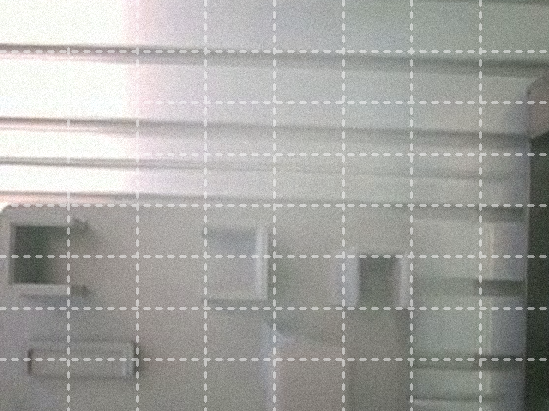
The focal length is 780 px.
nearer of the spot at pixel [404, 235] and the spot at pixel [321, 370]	the spot at pixel [321, 370]
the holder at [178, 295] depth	40 cm
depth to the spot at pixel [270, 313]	41 cm
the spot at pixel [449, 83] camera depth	43 cm
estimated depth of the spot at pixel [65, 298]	40 cm
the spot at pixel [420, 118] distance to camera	43 cm
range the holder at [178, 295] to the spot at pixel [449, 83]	19 cm
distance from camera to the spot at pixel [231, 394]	40 cm
